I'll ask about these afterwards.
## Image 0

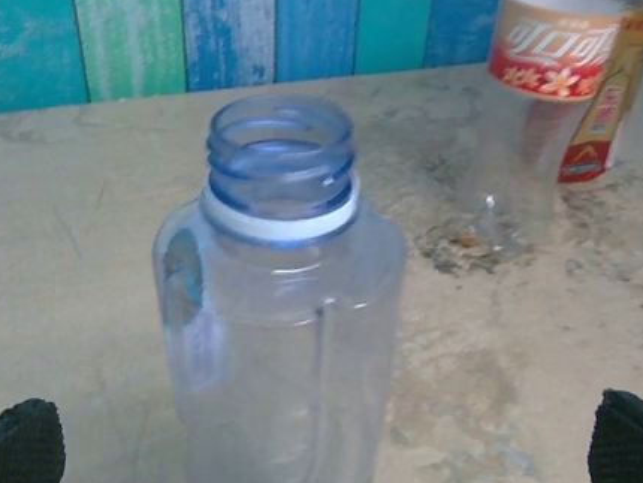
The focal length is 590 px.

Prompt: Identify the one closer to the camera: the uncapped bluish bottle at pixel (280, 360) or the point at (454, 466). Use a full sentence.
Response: Of the point at (454, 466) and the uncapped bluish bottle at pixel (280, 360), the one nearer the lens is the uncapped bluish bottle at pixel (280, 360).

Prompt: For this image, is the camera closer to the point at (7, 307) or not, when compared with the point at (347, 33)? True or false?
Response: true

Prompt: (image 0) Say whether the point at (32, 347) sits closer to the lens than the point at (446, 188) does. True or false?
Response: true

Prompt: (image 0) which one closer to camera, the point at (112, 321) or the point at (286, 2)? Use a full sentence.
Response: Comparing the point at (112, 321) with the point at (286, 2), the nearer to the camera is the point at (112, 321).

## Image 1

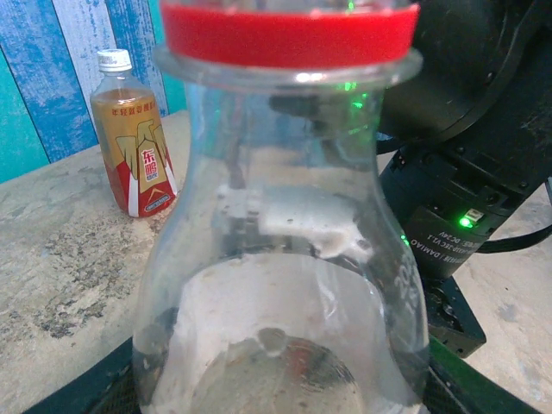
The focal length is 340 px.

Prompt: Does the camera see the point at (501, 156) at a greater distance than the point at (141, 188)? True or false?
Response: false

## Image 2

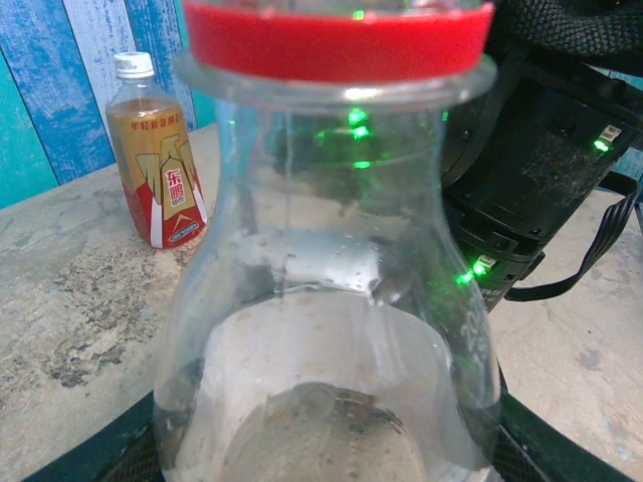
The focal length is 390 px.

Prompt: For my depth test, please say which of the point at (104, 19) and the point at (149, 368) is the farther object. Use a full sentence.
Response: Between the point at (149, 368) and the point at (104, 19), the one that lies farther from the camera is the point at (104, 19).

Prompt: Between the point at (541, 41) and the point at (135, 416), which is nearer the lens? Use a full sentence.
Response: Weighing the point at (135, 416) against the point at (541, 41) for camera distance, the nearer is the point at (135, 416).

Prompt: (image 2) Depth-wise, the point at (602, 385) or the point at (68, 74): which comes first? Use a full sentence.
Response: Checking the point at (602, 385) against the point at (68, 74), the one with less depth is the point at (602, 385).

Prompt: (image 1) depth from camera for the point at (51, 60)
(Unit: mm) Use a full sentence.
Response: Seen from the camera, the point at (51, 60) lies at a depth of 527 millimeters.

